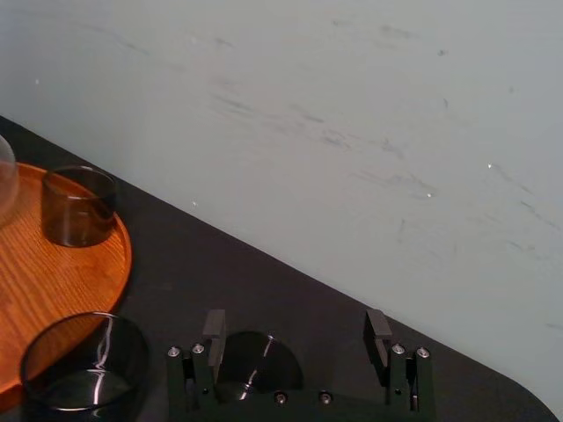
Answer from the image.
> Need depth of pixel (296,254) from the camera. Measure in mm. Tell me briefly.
Pixel (296,254) is at a depth of 453 millimeters.
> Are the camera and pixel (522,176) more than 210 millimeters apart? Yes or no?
Yes
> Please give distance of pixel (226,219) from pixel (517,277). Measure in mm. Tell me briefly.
The estimated distance from pixel (517,277) to pixel (226,219) is 353 millimeters.
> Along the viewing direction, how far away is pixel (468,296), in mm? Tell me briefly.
By my estimate, pixel (468,296) is 399 millimeters from the camera.
